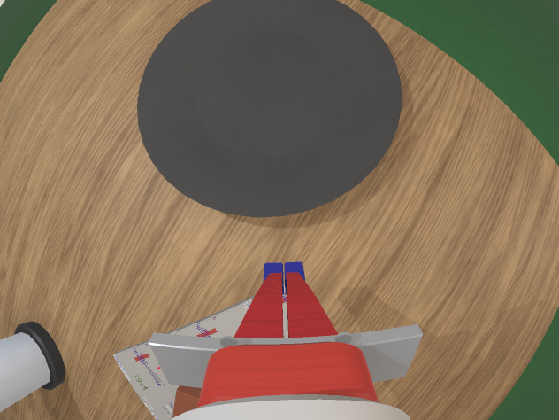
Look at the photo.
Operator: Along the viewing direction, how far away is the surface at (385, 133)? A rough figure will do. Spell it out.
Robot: Nineteen centimetres
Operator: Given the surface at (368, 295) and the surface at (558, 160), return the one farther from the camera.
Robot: The surface at (558, 160)
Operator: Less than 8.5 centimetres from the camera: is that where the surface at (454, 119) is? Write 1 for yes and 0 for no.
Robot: 0
